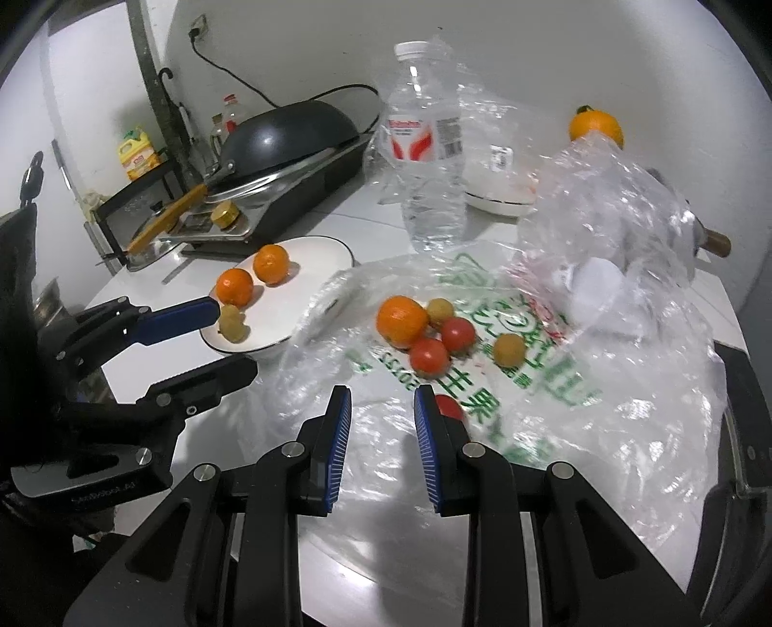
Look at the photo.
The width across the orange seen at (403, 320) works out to 3.7 centimetres.
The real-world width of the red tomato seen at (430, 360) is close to 2.7 centimetres.
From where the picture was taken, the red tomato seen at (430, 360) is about 20.2 centimetres away.
